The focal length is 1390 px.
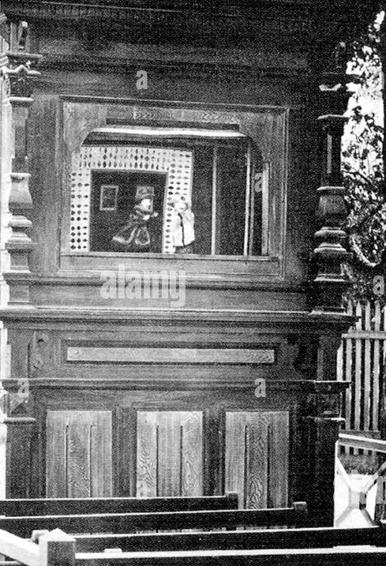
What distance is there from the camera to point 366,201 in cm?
1480

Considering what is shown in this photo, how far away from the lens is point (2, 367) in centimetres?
843

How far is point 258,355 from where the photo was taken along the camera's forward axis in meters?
8.86

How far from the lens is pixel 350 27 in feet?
29.7

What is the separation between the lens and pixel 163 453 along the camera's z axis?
28.5 ft

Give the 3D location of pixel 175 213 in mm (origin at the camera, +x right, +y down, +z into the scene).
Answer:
(-115, -458, 9214)

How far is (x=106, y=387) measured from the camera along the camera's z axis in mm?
8526

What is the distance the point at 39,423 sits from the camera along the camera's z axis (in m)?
8.36

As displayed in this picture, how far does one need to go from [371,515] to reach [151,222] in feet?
11.8

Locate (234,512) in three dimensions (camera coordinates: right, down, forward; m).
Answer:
(0.21, 1.15, 6.96)

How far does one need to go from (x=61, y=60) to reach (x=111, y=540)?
3972mm

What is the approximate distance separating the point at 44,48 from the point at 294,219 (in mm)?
1927

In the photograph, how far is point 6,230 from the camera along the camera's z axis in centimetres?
842

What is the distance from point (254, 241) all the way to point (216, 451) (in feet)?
4.59

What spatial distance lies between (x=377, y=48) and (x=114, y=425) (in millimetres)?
5133

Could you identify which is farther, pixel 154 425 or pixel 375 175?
pixel 375 175

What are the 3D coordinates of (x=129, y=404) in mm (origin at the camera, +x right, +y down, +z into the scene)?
(-391, 752, 8591)

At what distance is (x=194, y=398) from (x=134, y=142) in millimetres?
1717

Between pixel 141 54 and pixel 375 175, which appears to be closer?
pixel 141 54

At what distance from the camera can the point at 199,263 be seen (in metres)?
8.77
